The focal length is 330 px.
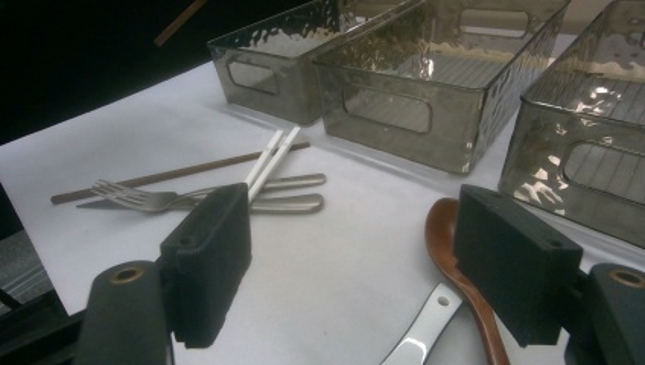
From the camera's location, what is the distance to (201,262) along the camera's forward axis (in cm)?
6.4

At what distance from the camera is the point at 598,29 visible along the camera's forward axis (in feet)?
1.04

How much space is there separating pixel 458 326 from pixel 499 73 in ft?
0.57

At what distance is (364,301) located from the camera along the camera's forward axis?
0.20 meters

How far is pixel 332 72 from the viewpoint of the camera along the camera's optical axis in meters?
0.29

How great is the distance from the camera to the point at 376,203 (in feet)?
0.85

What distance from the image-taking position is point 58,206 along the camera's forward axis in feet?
1.01

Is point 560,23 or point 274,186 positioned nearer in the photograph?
point 274,186

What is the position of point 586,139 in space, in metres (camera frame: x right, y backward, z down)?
(0.148, -0.183, -0.024)

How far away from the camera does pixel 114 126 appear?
42.5 centimetres

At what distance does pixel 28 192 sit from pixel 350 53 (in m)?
0.36

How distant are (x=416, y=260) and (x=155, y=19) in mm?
731

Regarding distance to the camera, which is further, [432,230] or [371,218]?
[371,218]

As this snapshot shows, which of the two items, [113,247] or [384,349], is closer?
[384,349]

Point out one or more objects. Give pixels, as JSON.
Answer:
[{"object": "wooden spoon", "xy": [454, 269]}]

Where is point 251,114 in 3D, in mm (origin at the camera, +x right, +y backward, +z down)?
(-85, -402, -82)

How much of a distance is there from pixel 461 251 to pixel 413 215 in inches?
5.86

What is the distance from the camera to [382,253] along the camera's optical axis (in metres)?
0.22
